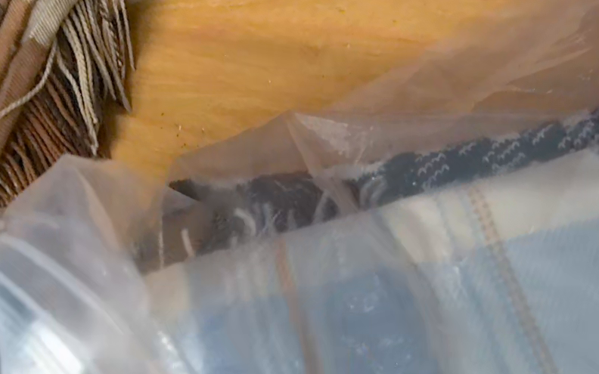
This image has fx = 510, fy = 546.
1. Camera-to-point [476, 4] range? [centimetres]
43.5
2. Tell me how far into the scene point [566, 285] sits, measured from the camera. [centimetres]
22.8
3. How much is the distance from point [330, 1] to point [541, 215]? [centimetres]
27.4
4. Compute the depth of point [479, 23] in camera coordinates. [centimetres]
42.6
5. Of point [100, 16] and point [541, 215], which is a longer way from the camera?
point [100, 16]
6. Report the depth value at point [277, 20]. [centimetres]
45.4
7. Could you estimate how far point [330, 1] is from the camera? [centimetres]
45.5
